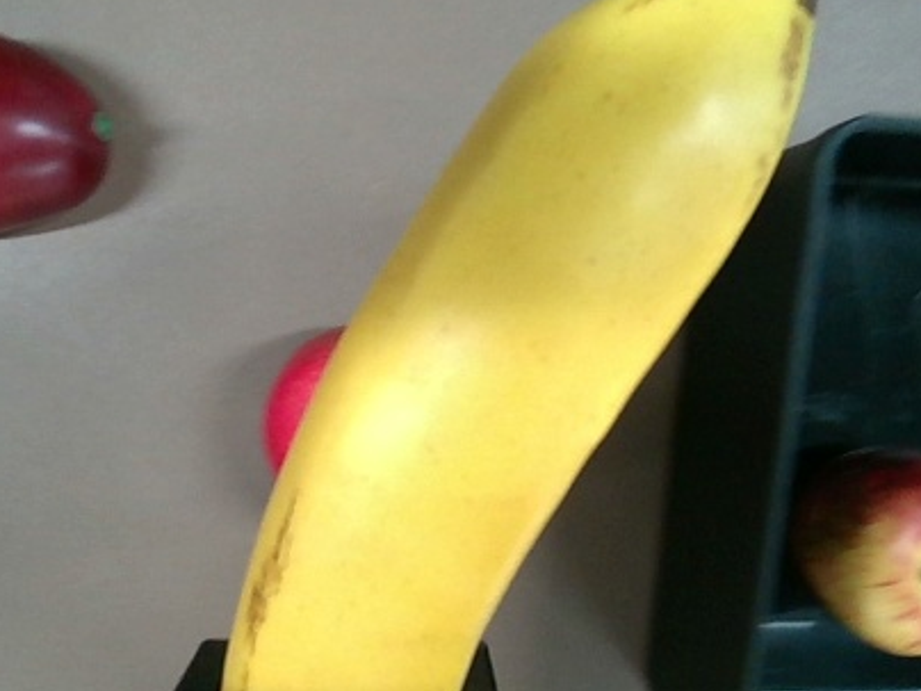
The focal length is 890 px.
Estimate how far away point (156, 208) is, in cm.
33.1
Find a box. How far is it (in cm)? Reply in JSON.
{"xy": [917, 286], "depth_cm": 35.2}
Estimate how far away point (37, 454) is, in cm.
34.7
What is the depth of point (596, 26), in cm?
10.3
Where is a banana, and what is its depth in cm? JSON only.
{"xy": [566, 240], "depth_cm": 10.1}
